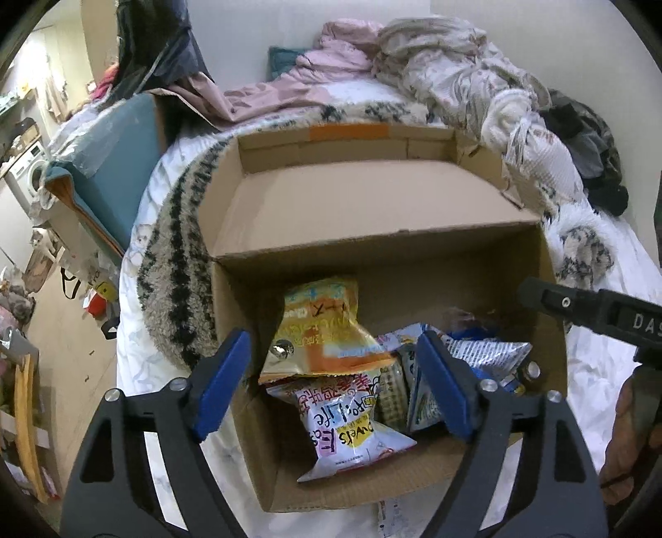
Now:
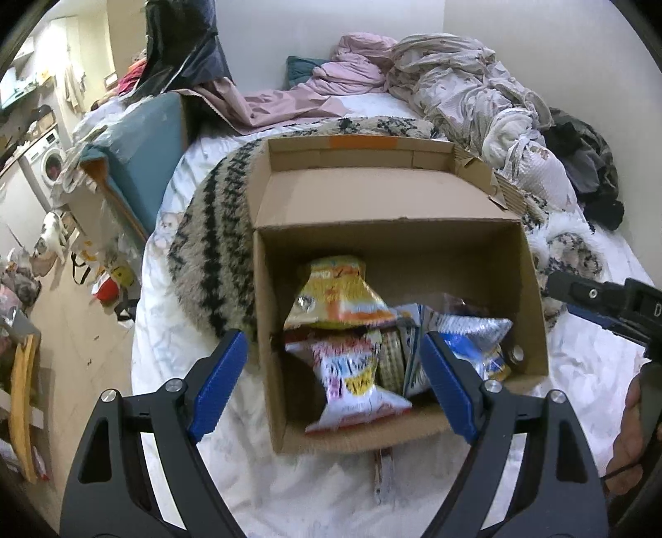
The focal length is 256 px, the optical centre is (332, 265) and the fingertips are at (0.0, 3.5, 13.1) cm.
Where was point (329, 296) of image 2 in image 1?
[309, 339]
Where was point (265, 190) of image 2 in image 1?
[232, 201]
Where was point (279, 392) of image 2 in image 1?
[264, 440]
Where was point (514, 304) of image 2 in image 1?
[531, 315]
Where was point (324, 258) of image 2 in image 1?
[303, 285]
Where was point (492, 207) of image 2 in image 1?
[506, 207]
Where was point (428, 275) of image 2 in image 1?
[433, 286]
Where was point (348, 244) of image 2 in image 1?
[334, 262]
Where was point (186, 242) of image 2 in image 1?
[154, 264]
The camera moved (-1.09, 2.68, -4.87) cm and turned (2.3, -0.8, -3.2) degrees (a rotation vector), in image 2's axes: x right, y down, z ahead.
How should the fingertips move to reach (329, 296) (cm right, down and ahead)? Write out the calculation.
In image 1: (309, 339)
Lens distortion: small
Without the rotation = (309, 339) rotated by (-2.3, 0.8, 3.2) degrees = (308, 349)
Disparity in y = 349 - 296 = 53 px
Pixels from centre = 349 - 265 = 84 px
Depth = (focal length * move down - pixels from centre * move ahead) / disparity = (256 * 2.68 - 84 * (-4.87)) / 53 = (686.08 - (-409.08)) / 53 = 1095.16 / 53 = 20.7 cm
Right of the camera = (x - centre x) * depth / focal length = (329 - 332) * 20.7 / 256 = -0.2 cm
Down from the camera = (y - centre y) * depth / focal length = (296 - 265) * 20.7 / 256 = 2.5 cm
Offset = (right, down, depth) - fingertips = (-0.2, 2.5, 20.7) - (0.0, 3.5, 13.1) = (-0.2, -1.0, 7.6) cm
Would the fingertips close on that exact spot? no
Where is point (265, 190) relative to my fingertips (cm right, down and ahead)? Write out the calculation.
In image 1: (232, 201)
Lens distortion: too large to triangulate
Estimated depth ≈ 26.9 cm
Right of the camera ≈ -7.4 cm
Down from the camera ≈ -8.3 cm
Offset = (right, down, depth) - fingertips = (-7.4, -8.3, 26.9) - (0.0, 3.5, 13.1) = (-7.4, -11.8, 13.8) cm
Would the fingertips close on that exact spot? no
